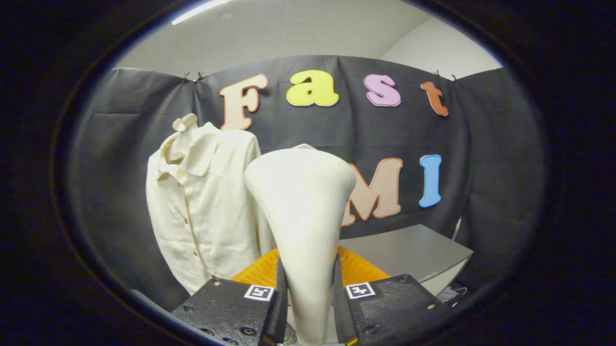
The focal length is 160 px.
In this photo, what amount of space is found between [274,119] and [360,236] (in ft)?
2.329

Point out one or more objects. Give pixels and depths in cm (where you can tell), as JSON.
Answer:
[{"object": "grey table", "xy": [412, 250], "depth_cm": 33.1}, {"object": "black cloth wall", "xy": [485, 142]}, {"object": "strip light", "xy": [210, 7]}, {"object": "pale ceiling", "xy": [289, 34]}]

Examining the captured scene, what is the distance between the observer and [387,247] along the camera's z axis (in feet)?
1.264

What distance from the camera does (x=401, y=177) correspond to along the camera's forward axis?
0.612 meters

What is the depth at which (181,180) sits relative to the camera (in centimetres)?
27.1

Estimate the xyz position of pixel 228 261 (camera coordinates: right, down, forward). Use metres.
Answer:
(-0.183, 0.228, 0.267)

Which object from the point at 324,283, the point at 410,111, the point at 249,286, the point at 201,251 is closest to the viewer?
the point at 249,286

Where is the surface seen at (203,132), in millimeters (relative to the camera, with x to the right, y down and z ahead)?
(-240, -107, 293)

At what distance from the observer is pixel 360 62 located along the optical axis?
1.991 ft

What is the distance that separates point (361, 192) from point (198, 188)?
57.2 centimetres

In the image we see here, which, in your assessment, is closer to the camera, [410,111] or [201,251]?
[201,251]

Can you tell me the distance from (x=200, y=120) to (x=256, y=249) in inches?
30.00

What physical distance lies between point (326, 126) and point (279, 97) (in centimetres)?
26.9

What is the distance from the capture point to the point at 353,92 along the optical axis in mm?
617

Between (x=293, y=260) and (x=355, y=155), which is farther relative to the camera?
(x=355, y=155)

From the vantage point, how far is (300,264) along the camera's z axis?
0.089 meters

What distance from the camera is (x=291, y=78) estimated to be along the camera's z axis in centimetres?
63.1

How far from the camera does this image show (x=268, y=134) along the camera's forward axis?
0.645 meters
